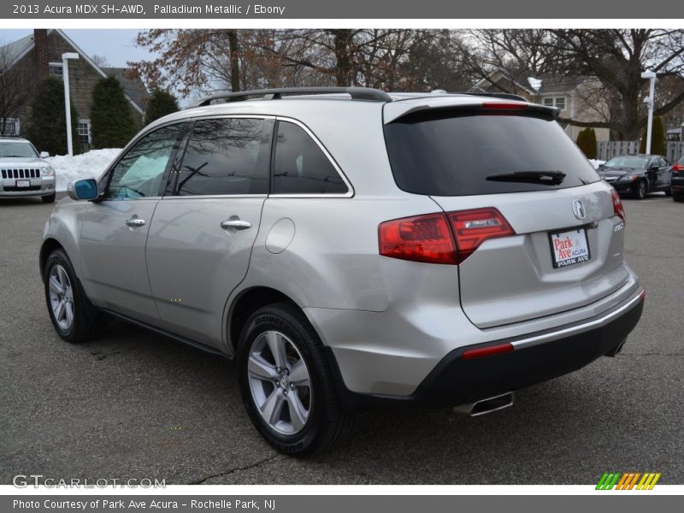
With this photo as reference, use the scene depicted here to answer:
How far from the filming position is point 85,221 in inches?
197

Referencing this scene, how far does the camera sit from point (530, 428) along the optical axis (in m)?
3.75

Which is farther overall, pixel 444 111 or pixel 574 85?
pixel 574 85

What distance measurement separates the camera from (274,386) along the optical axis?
11.4 feet

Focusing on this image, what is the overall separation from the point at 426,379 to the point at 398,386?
0.48 ft

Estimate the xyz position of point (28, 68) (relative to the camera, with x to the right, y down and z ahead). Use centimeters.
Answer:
(-1838, -1101, 3966)

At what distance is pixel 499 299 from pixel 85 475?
7.02 ft

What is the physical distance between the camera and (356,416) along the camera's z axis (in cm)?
318

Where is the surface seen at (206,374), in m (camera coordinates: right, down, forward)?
(-0.94, 0.82, 4.70)

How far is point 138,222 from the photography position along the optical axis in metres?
4.35

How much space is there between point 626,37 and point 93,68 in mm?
34866

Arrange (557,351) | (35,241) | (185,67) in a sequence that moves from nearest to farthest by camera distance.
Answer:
(557,351) → (35,241) → (185,67)

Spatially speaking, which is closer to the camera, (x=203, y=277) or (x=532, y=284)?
(x=532, y=284)

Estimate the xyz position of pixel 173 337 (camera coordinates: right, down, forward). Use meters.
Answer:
(-1.06, 0.51, 4.26)

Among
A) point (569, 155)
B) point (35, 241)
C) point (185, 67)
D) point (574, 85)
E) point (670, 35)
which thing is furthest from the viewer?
point (574, 85)

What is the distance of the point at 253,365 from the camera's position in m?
3.55

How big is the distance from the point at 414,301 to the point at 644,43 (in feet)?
119

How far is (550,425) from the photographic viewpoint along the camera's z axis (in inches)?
149

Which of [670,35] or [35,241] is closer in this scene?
[35,241]

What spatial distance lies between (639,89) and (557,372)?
123 ft

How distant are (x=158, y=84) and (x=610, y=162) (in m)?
16.3

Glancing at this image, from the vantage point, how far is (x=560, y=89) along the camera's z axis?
53.6 metres

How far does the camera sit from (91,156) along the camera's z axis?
26.1m
